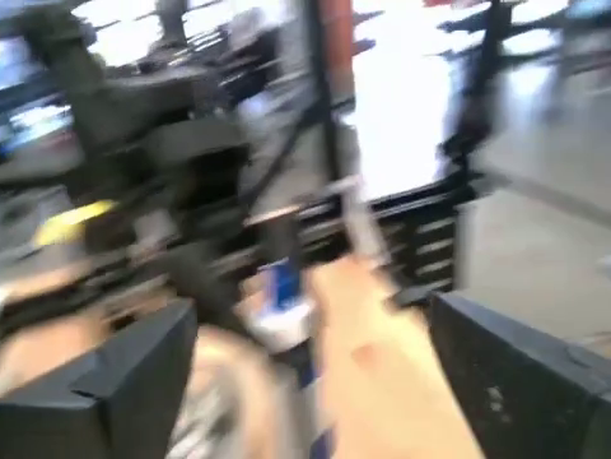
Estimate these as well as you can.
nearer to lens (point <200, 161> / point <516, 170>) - point <200, 161>
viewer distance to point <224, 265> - 9.7 inches
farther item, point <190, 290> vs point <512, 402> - point <190, 290>
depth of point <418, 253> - 29.9 inches
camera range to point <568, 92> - 145.0 inches
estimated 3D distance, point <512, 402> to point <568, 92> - 172.5 inches
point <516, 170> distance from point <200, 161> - 123.4 inches
